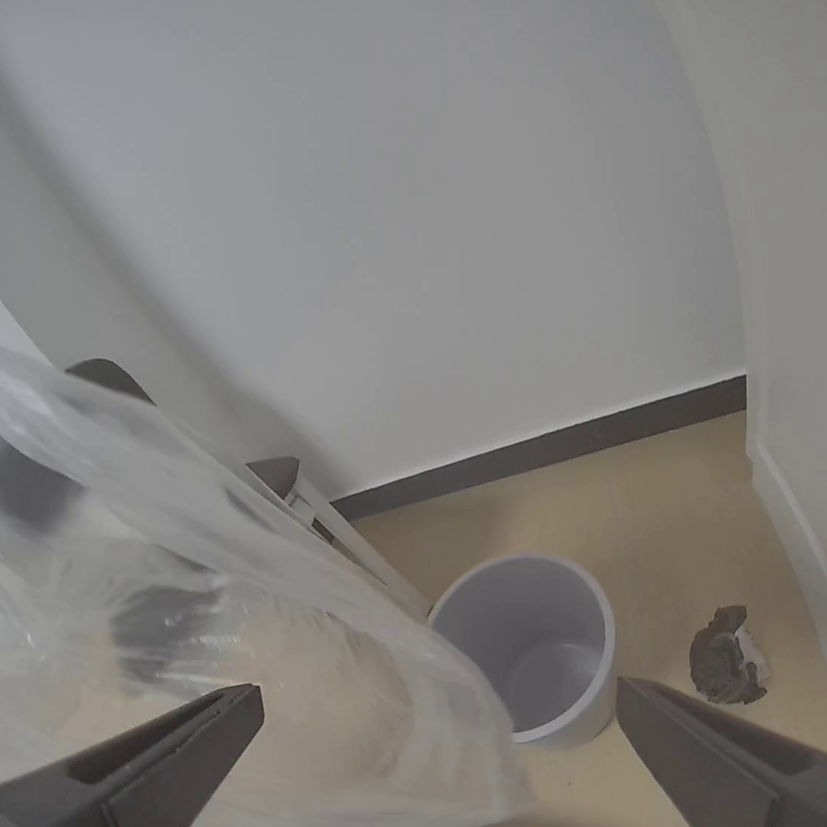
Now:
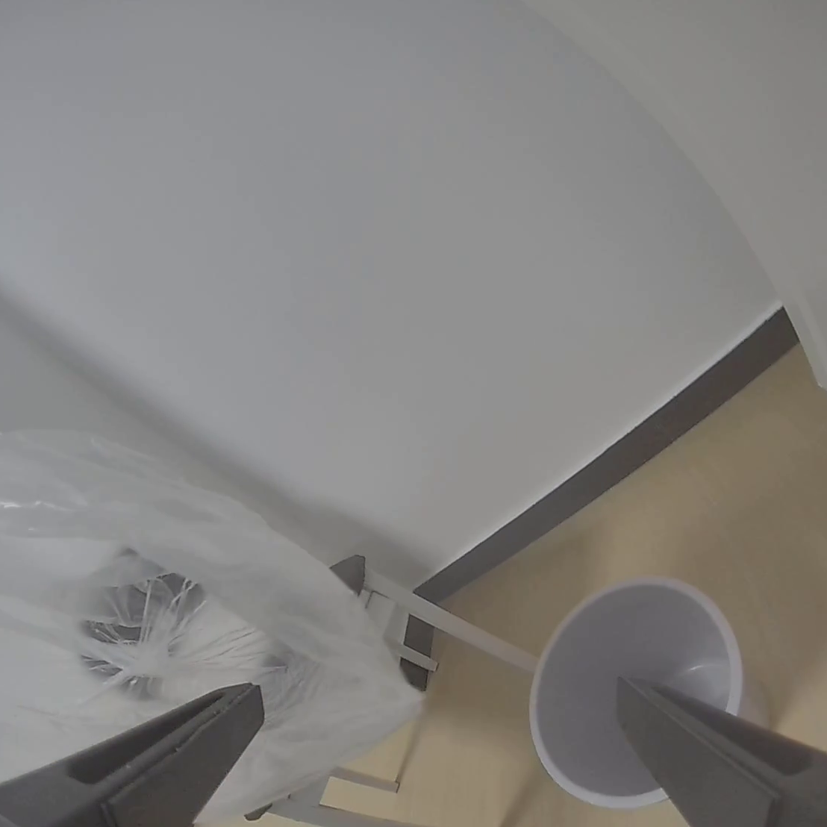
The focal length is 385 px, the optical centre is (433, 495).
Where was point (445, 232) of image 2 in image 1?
[483, 182]
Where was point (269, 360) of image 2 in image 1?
[258, 235]
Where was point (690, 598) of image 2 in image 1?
[586, 583]
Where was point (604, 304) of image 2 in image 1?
[596, 308]
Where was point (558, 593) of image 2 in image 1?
[460, 546]
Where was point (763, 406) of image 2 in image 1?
[692, 449]
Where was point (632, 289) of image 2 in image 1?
[625, 306]
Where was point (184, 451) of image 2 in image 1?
[134, 301]
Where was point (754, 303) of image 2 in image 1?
[720, 363]
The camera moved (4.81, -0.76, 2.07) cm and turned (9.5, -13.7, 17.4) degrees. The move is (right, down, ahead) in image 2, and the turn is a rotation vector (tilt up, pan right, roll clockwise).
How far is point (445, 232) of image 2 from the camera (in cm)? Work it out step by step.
Same point in image 1: (483, 182)
Lens distortion: too large to triangulate
Depth by eye ~ 54.0 cm
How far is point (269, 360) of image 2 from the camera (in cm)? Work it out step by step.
Same point in image 1: (258, 235)
Lens distortion: too large to triangulate
Depth by eye ~ 71.2 cm
